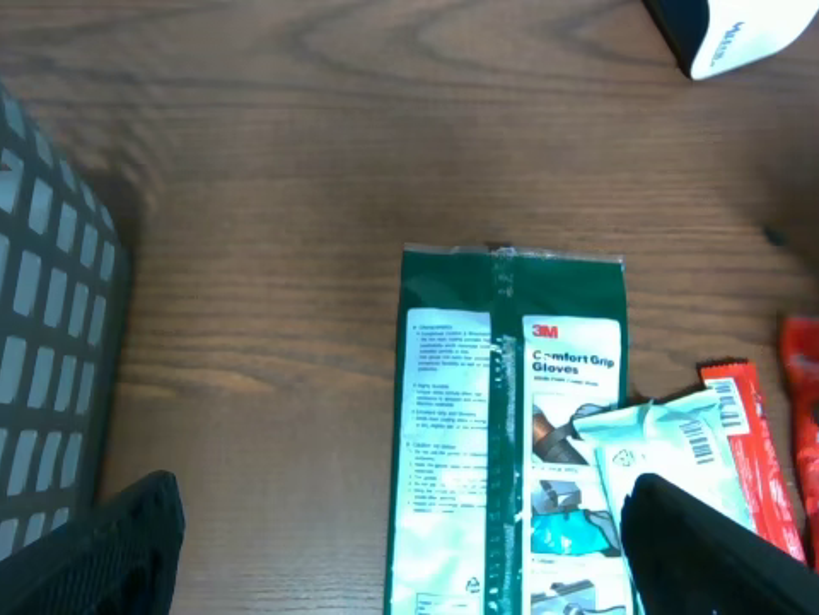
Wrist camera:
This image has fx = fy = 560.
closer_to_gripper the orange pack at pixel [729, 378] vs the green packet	the green packet
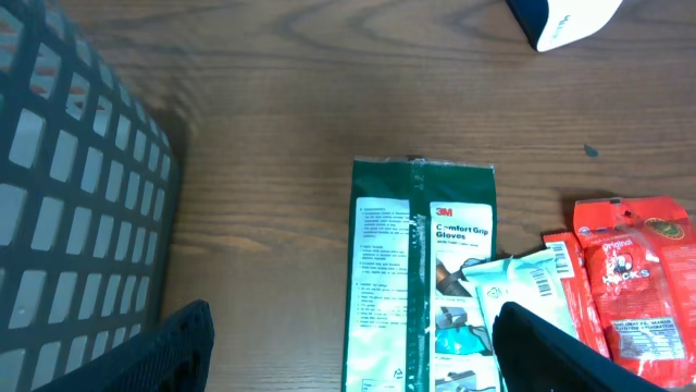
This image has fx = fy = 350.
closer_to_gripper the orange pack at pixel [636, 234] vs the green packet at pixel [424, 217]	the green packet
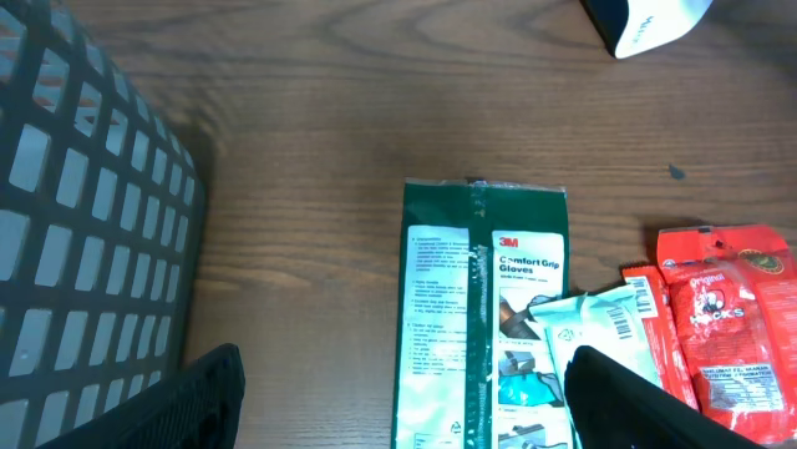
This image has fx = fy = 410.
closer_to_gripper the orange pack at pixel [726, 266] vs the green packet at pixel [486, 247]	the green packet
